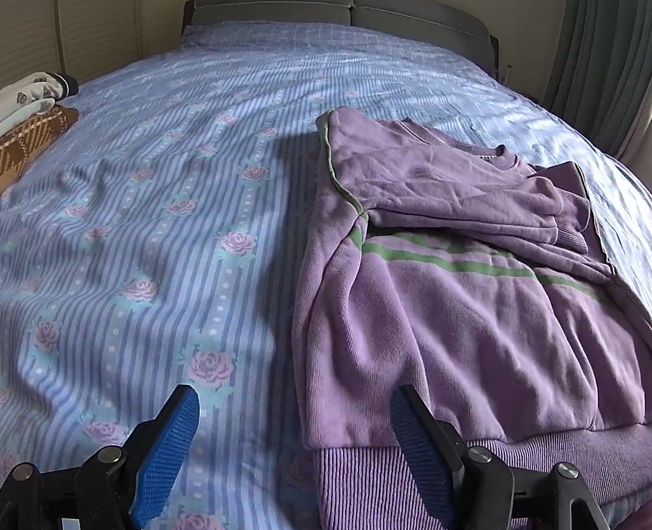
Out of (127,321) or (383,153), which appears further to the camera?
(383,153)

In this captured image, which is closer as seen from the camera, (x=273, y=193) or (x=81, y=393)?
(x=81, y=393)

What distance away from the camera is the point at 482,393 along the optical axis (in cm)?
16.1

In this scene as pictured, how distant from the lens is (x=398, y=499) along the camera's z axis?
0.395 ft

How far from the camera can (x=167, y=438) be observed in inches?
2.99

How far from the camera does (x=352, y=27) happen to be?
1.368 m

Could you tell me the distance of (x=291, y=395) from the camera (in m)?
0.150

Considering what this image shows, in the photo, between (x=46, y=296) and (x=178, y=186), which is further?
(x=178, y=186)

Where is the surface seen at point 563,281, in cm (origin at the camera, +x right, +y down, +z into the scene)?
(20.1, 0.7, 22.6)

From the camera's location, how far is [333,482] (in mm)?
123

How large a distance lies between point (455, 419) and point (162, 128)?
39.5cm

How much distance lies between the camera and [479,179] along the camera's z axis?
0.286 m

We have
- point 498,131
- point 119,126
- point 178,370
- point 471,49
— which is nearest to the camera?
point 178,370

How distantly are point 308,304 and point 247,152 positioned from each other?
0.187m

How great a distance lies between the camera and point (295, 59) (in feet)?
2.210

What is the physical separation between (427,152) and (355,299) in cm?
17.7

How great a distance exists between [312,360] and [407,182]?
15.8cm

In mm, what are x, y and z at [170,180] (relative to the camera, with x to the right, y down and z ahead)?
(-129, -75, 253)

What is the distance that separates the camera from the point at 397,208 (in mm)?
221

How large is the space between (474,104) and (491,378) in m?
0.589

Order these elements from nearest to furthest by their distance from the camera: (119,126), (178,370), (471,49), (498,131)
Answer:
(178,370)
(119,126)
(498,131)
(471,49)

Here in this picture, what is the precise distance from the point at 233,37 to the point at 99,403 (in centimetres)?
156.2

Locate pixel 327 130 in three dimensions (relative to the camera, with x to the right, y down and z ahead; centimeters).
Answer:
(0.3, -12.1, 28.1)
